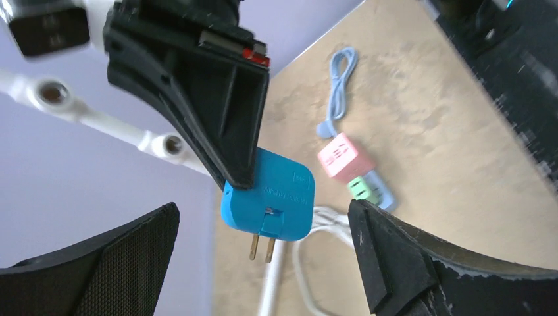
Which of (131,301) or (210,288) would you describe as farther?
(210,288)

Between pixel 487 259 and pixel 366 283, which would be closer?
pixel 487 259

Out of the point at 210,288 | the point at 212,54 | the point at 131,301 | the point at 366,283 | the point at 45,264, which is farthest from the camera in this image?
the point at 210,288

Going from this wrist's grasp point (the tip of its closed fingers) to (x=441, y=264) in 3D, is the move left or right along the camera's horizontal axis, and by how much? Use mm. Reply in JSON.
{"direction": "right", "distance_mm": 48}

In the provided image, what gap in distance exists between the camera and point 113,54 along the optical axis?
17.1 cm

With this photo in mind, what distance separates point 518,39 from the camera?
413 millimetres

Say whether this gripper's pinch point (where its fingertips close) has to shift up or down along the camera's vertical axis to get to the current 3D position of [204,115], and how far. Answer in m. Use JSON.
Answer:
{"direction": "up", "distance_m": 0.053}

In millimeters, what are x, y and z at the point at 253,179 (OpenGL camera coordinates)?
(-19, -12, -181)

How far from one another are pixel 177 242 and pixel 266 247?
0.274 meters

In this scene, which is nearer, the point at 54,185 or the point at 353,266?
the point at 353,266

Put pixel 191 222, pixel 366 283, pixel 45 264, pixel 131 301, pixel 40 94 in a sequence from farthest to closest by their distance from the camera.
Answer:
pixel 191 222
pixel 40 94
pixel 366 283
pixel 131 301
pixel 45 264

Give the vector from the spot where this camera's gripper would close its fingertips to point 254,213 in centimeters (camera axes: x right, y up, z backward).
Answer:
(-1.1, -1.0, -3.3)

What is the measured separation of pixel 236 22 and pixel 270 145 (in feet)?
1.791

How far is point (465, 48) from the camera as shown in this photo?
1.530ft

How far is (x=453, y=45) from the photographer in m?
0.485

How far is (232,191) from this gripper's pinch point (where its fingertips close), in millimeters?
38

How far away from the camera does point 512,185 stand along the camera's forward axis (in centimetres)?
36.2

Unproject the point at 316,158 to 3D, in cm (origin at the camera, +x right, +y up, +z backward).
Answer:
(7.3, 0.5, -62.1)

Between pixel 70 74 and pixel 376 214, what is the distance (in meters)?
0.916

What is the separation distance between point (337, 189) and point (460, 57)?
31.1 cm

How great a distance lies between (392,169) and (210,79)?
390mm

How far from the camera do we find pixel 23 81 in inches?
12.60

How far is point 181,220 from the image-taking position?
78.9 centimetres

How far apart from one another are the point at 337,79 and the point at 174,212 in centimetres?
56.1

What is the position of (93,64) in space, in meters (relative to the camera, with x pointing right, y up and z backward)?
(-0.552, 0.277, -0.811)

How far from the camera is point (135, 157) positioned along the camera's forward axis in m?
0.776

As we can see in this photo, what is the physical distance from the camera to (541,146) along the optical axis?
0.353 meters
